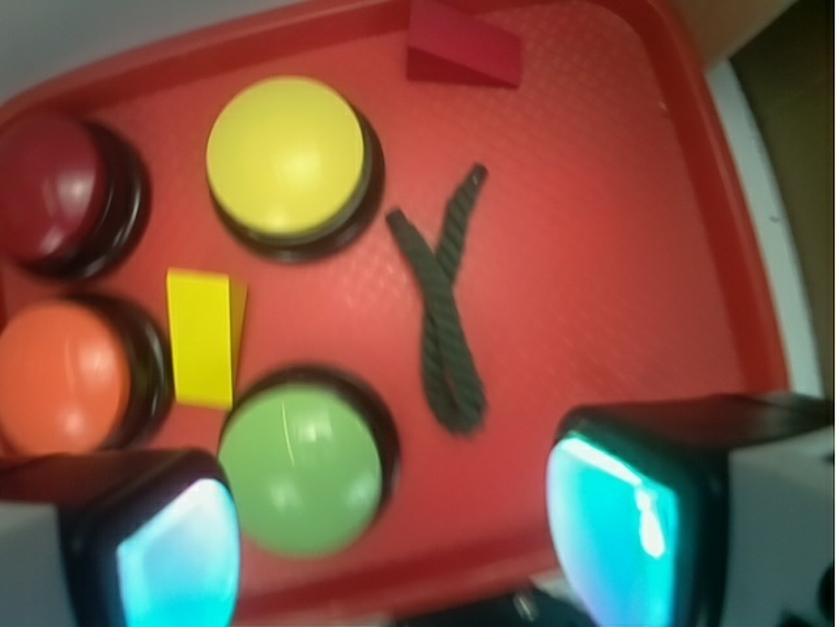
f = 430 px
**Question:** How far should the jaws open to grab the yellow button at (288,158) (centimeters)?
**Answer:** 7.2 cm.

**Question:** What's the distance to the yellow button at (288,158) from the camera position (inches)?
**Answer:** 7.5 in.

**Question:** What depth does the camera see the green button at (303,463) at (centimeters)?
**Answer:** 18.5 cm.

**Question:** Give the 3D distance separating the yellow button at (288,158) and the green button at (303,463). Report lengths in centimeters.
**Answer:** 13.4 cm.

